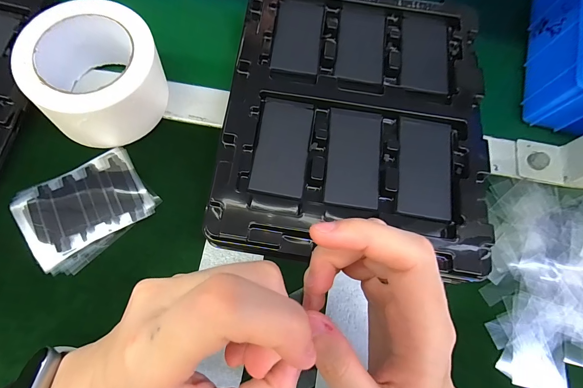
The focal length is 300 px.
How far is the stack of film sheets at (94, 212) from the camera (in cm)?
26.0
